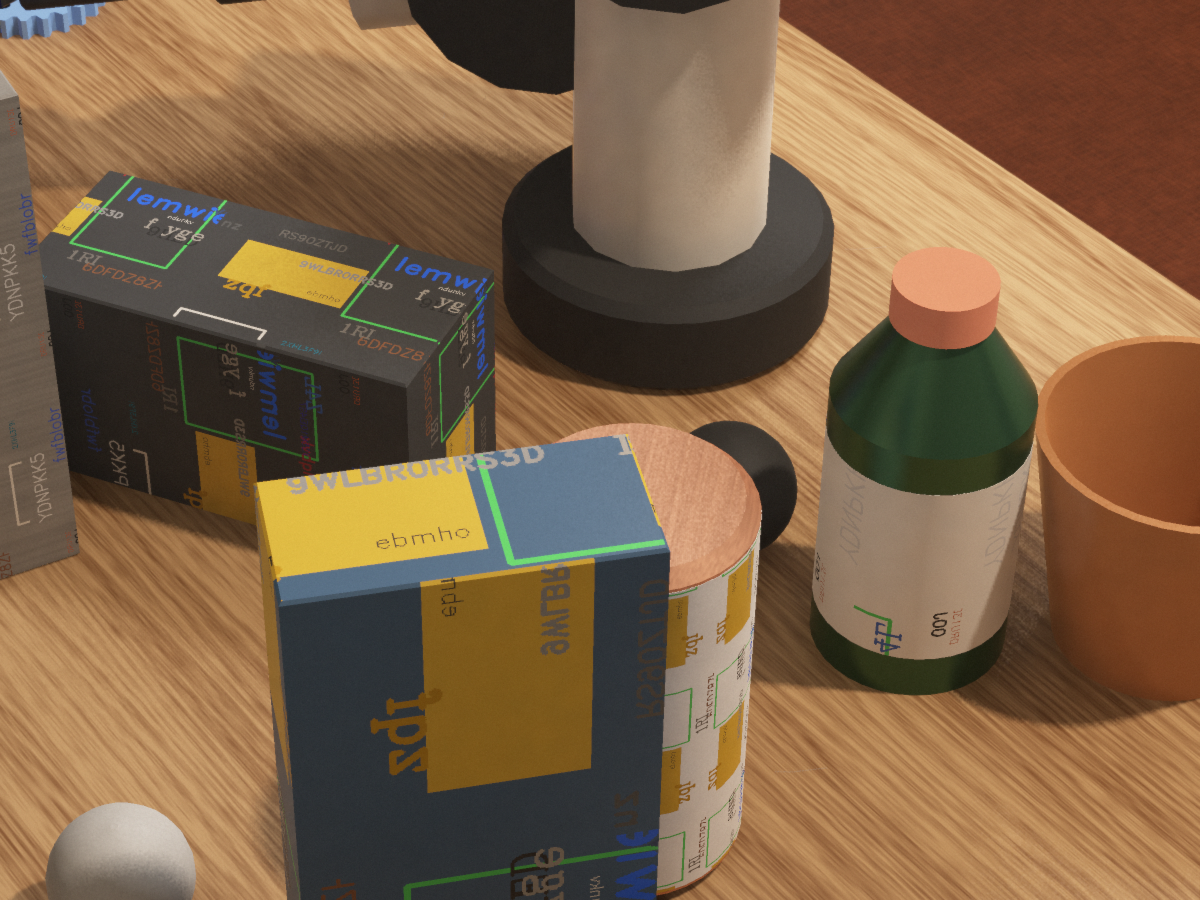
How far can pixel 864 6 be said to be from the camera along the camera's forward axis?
8.942ft

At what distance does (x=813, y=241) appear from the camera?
38.72 inches

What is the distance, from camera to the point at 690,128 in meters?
0.93

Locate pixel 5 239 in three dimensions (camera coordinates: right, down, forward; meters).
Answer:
(-0.169, -0.060, 0.826)

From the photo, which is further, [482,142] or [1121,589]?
[482,142]

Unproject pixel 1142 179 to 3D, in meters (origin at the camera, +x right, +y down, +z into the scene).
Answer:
(0.468, -0.234, 2.514)

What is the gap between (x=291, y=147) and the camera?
1.08 metres

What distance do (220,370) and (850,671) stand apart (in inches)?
8.30

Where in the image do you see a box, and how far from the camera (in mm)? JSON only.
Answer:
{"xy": [256, 346], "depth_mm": 872}

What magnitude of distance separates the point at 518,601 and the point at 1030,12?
2.15 meters

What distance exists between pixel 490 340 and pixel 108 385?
0.12m

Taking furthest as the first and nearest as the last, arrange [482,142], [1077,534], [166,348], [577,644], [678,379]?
[482,142], [678,379], [166,348], [1077,534], [577,644]

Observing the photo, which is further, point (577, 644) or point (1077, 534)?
point (1077, 534)

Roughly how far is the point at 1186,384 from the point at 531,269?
0.22 m

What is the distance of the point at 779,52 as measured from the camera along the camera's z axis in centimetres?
114.0

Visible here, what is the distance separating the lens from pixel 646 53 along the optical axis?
917mm

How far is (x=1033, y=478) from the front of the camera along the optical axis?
94.4 centimetres

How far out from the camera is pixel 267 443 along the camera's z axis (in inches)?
35.24
